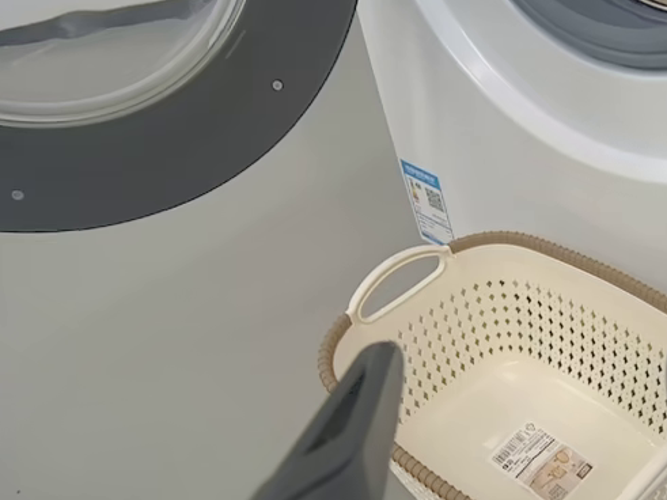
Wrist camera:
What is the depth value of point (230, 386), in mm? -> Its depth is about 703 millimeters.
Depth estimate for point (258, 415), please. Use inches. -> About 26.0 inches from the camera.
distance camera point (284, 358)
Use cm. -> Its depth is about 71.1 centimeters.
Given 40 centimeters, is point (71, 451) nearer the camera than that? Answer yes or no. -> no
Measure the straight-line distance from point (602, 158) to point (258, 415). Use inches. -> 15.5 inches or so.
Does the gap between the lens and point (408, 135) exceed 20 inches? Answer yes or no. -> yes
